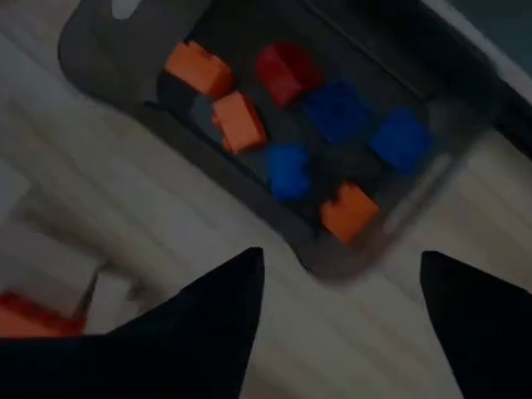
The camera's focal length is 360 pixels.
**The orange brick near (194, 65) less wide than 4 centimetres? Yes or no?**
yes

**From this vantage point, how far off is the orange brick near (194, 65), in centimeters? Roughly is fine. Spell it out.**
twenty-two centimetres

